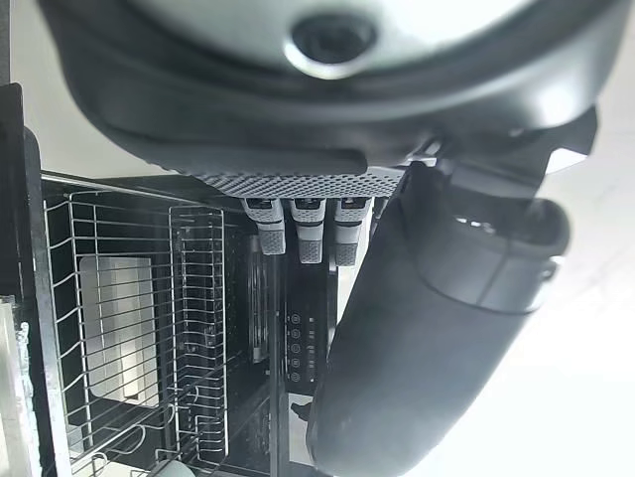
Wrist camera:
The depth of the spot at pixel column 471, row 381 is 71 millimeters.
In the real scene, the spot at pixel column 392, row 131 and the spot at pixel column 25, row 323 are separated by 267 millimeters, point to point.
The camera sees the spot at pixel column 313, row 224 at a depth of 169 millimeters.
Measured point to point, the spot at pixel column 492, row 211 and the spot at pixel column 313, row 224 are 120 millimeters apart.
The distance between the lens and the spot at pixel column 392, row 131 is 58 millimeters.
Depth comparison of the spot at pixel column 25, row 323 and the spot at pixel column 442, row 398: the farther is the spot at pixel column 25, row 323.
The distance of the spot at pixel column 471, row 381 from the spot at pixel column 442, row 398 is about 9 millimeters.
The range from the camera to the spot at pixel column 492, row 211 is 57 millimeters.
